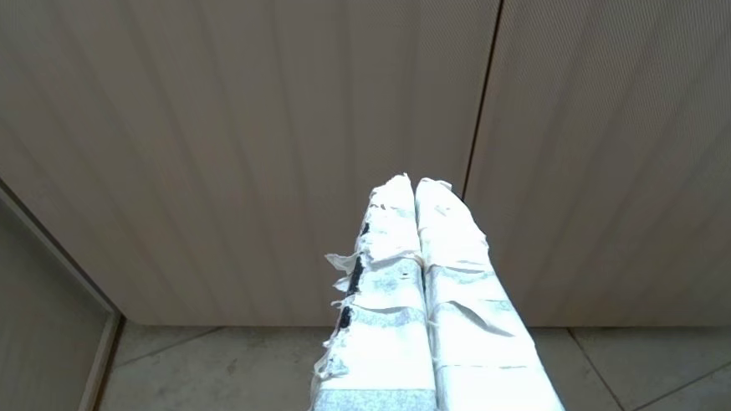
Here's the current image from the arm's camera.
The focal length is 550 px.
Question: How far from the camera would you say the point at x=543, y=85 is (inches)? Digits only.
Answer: 15.3

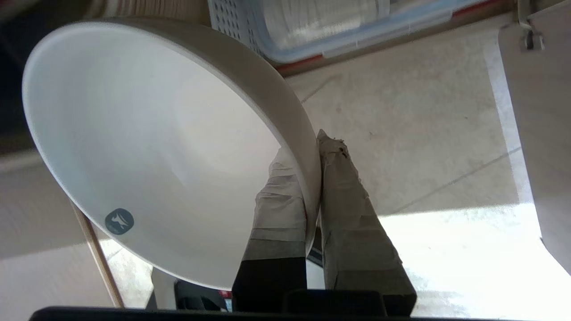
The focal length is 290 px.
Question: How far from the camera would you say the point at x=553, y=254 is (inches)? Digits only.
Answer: 19.5

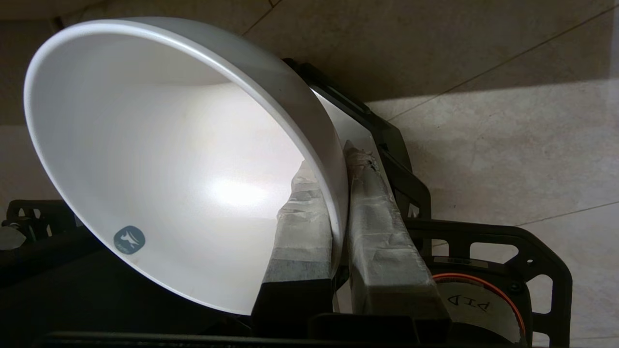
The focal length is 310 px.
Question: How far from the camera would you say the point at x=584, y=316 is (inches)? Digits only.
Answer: 27.6

